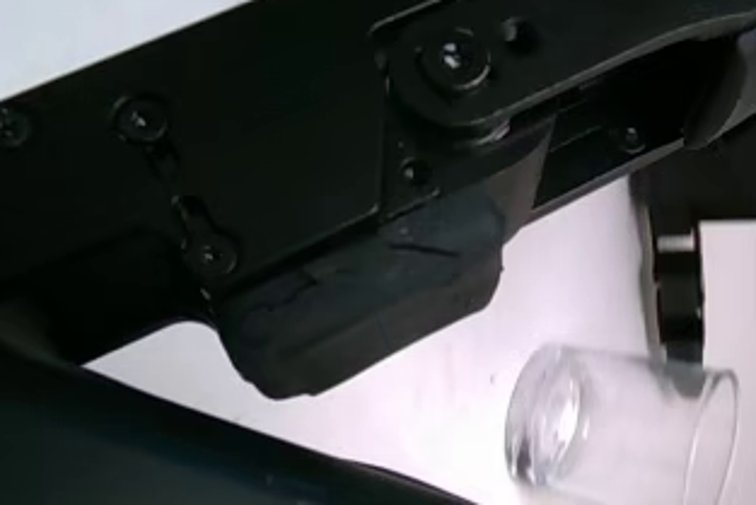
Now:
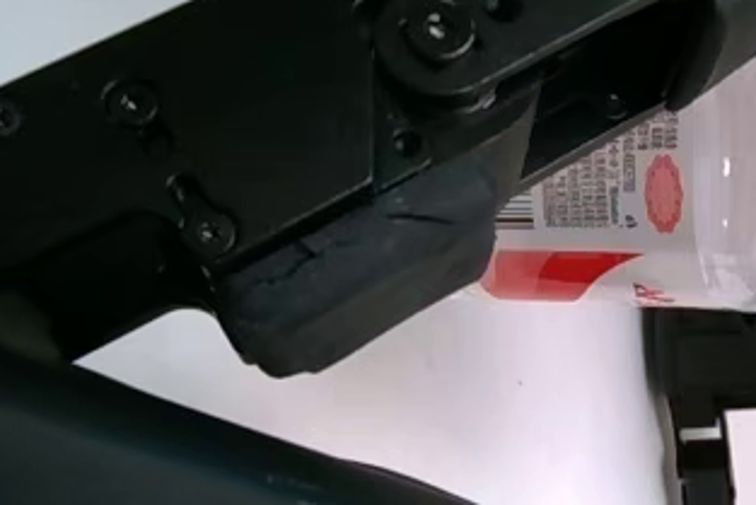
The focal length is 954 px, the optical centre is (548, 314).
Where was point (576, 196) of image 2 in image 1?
hidden
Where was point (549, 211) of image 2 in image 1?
hidden
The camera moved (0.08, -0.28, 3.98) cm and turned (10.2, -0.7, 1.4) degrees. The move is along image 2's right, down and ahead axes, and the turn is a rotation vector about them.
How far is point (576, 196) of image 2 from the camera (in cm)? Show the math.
In image 1: hidden, so can't triangulate
Depth by eye ≈ 15.3 cm
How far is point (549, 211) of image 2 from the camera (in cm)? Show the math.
In image 1: hidden, so can't triangulate
Depth by eye ≈ 15.7 cm
